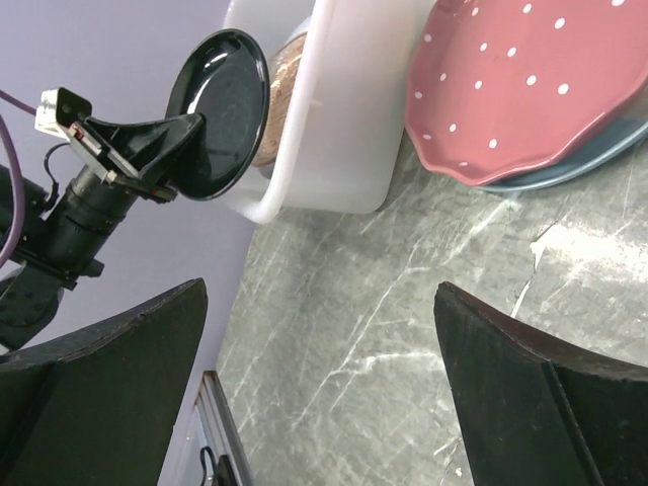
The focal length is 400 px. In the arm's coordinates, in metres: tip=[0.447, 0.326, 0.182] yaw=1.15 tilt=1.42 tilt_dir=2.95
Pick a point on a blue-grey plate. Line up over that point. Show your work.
Blue-grey plate: at (567, 168)
Going straight down, the gripper lands at: (563, 335)
Gap right in the image ≈ 0.035 m
Gap up in the image ≈ 0.087 m
Image right, in the arm's axes = (cos(yaw), sin(yaw)) = (cos(1.15), sin(1.15)) = (0.408, 0.913)
Image up, in the arm's axes = (-sin(yaw), cos(yaw)) = (-0.913, 0.408)
Move = gap right × image right + gap up × image up = 0.035 × (0.408, 0.913) + 0.087 × (-0.913, 0.408) = (-0.065, 0.067) m
Target = tip + move = (0.447, 0.326) + (-0.065, 0.067) = (0.382, 0.393) m
Distance to move = √((-0.065)² + 0.067²) = 0.093 m
Lined up already (within 0.02 m)? 0.093 ≥ 0.02, so no
